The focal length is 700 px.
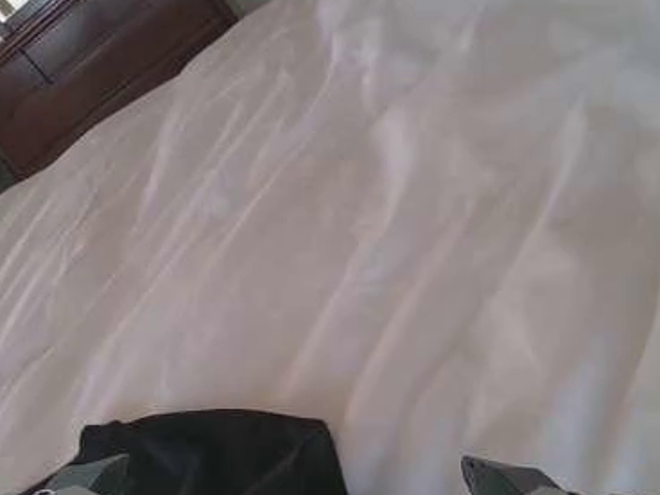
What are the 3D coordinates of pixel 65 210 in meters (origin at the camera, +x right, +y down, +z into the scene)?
(-0.377, -0.052, 0.979)

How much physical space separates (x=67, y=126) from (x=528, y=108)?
2.74 metres

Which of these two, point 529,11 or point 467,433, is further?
point 529,11

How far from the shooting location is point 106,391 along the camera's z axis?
490 millimetres

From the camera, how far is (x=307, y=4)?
1.12 m

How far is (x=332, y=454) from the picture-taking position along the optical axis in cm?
33.1

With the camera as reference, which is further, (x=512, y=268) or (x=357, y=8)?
(x=357, y=8)

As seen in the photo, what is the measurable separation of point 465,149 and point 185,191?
0.37 metres

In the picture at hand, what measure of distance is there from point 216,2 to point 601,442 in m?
2.76

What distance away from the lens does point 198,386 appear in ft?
1.42

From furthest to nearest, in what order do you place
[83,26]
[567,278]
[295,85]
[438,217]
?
1. [83,26]
2. [295,85]
3. [438,217]
4. [567,278]

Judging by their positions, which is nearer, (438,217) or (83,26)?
(438,217)

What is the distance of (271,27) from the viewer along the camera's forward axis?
1.13m

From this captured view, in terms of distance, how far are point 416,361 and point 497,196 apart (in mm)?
116

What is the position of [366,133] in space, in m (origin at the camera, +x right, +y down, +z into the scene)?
(0.028, -0.090, 0.580)

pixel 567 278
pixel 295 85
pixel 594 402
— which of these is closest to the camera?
pixel 594 402

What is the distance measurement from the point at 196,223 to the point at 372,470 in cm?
38.8

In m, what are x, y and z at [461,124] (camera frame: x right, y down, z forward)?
(0.086, -0.080, 0.485)

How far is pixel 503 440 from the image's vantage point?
0.924 feet

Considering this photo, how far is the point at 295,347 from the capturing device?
416 mm

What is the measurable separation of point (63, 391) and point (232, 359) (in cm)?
17.9

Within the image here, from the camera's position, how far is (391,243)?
440 mm

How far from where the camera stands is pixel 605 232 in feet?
1.11
